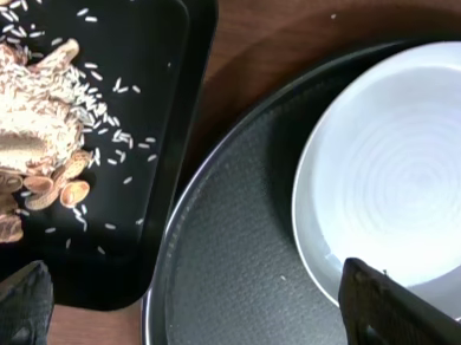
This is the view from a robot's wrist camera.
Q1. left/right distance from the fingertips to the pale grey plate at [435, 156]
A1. Right by 6.3 in.

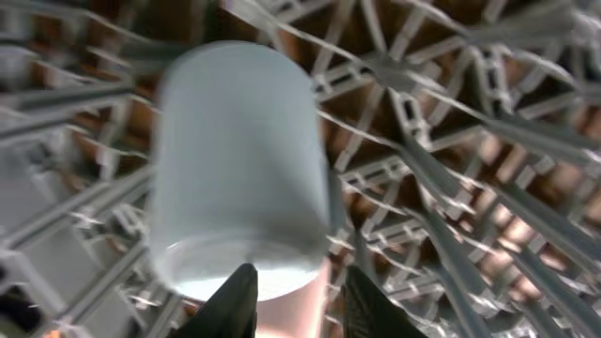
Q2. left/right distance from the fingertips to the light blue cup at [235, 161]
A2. Left by 0.9 in.

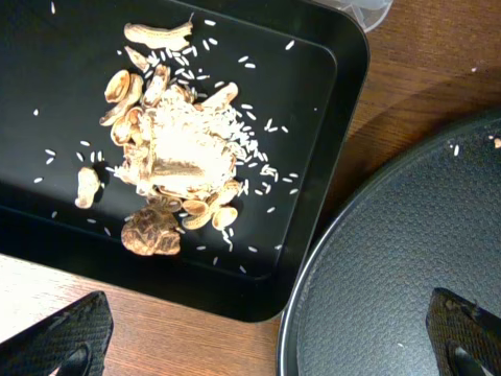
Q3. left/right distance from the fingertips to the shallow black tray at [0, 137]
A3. Left by 7.3 in.

